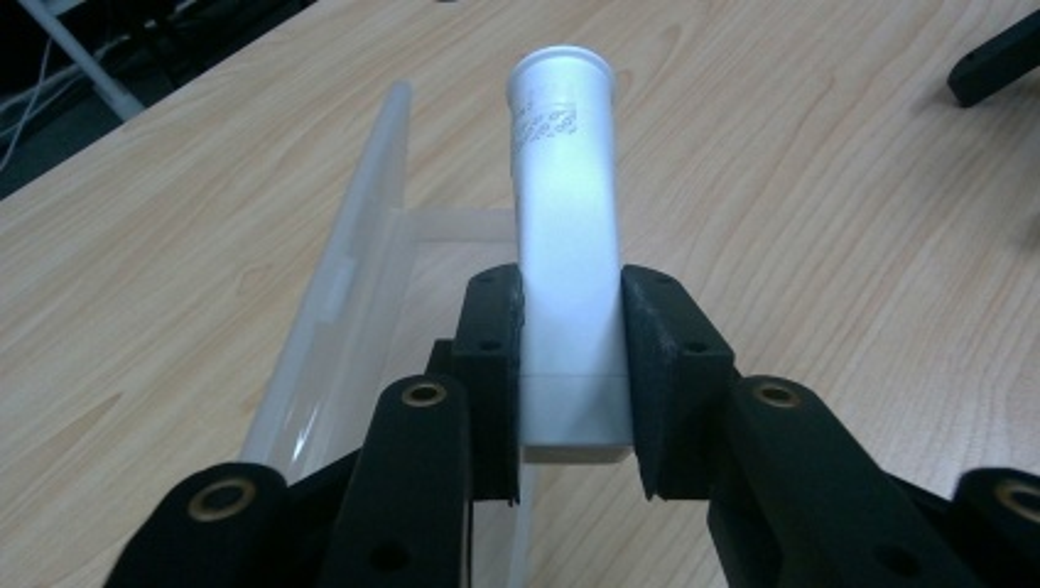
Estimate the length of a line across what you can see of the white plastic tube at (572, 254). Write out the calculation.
Physical size ≈ 1.9 cm
Opposite edges: (521, 256), (617, 253)
Apparent size = √((617 − 521)² + (256 − 253)²) = 96 px
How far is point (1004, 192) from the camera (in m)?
0.218
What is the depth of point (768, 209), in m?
0.232
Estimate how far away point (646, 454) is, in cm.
8.5
